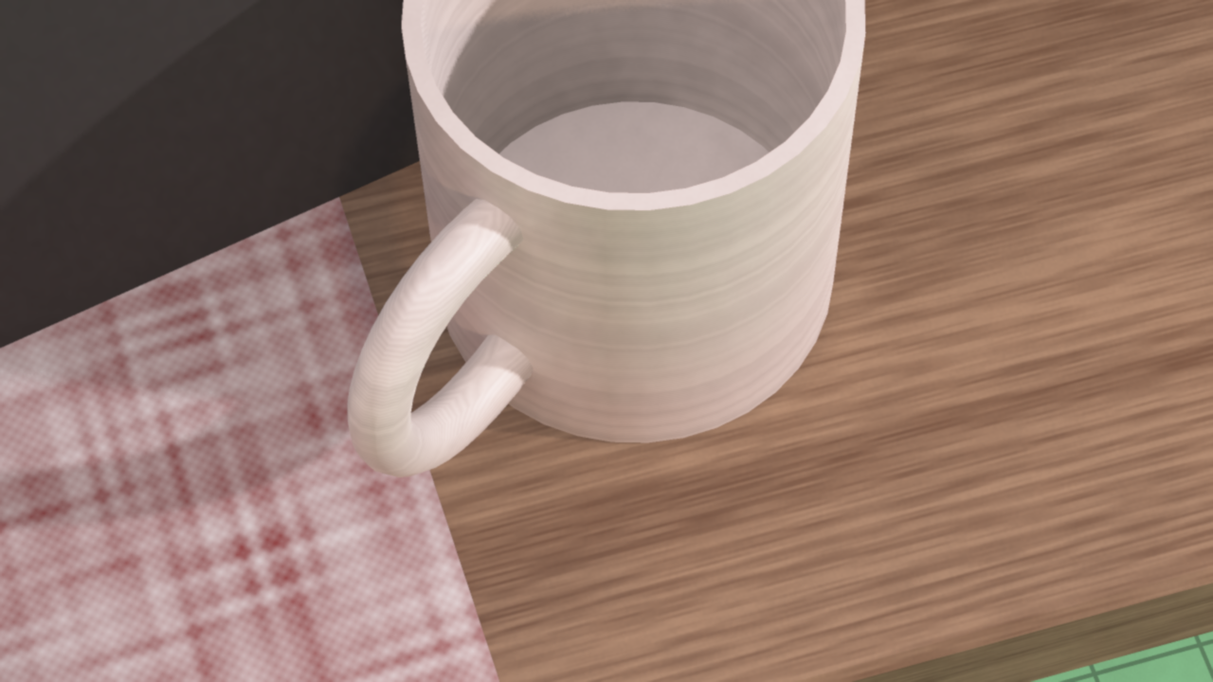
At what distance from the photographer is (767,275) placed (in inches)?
16.55

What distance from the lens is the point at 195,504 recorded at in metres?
0.453

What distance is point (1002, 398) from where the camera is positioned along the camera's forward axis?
0.462 meters

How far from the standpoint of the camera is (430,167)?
417 mm

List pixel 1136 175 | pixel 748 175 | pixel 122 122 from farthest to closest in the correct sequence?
1. pixel 1136 175
2. pixel 122 122
3. pixel 748 175

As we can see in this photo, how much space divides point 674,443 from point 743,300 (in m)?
0.044

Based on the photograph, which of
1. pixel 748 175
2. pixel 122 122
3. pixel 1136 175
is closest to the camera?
pixel 748 175

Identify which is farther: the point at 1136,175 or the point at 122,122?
the point at 1136,175

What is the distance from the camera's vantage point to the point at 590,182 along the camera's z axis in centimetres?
47.9

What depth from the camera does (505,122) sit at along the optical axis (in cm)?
47.6

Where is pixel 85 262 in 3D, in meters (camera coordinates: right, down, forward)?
(-0.092, -0.014, 0.460)

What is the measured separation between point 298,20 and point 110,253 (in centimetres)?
6.0

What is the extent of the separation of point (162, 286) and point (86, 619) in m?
0.066

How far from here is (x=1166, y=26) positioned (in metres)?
0.500

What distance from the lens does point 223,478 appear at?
455mm

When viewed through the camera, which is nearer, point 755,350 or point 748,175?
point 748,175

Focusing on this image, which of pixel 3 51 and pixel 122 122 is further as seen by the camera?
pixel 122 122

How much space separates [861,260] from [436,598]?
0.332ft

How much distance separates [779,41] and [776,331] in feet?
0.168

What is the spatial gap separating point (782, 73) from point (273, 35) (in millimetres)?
90

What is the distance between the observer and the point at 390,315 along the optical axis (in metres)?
0.395

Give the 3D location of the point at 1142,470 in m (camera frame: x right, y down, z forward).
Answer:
(0.094, 0.023, 0.455)

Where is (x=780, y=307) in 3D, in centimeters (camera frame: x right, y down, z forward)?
(2.9, -0.6, 43.4)
